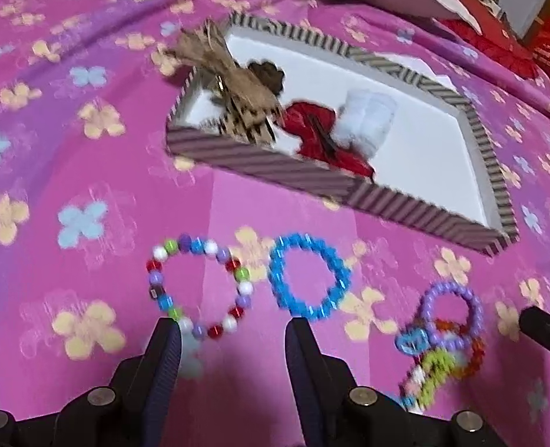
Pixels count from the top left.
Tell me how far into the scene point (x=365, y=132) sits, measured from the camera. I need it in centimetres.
It's roughly 30.5 cm from the lens.
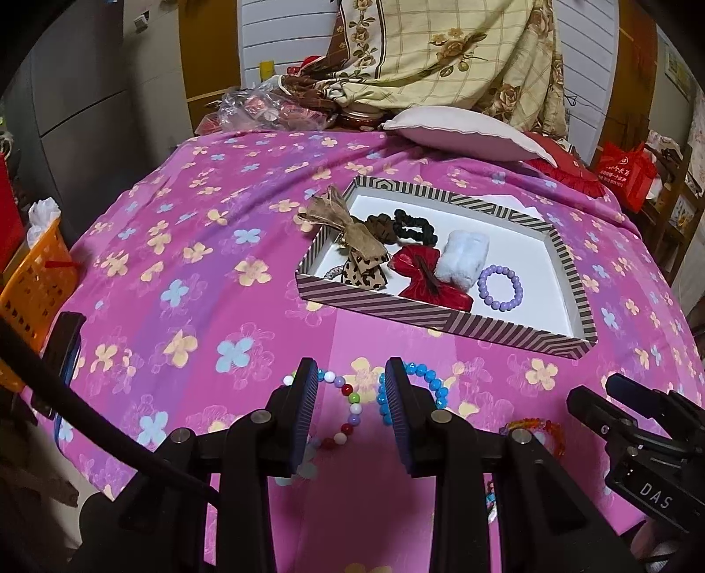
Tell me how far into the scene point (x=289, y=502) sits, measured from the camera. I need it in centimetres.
It's roughly 15.2 cm from the lens.
